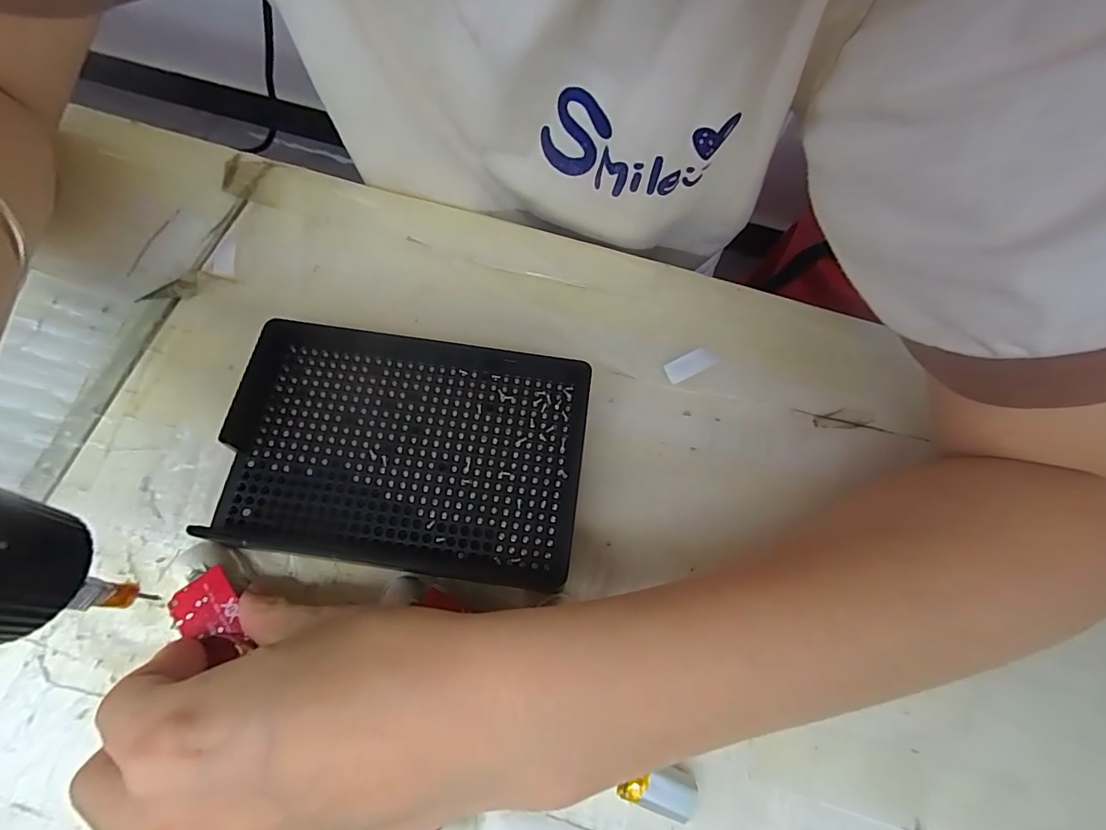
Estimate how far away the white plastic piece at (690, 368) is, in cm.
23.3
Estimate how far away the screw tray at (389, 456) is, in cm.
20.4
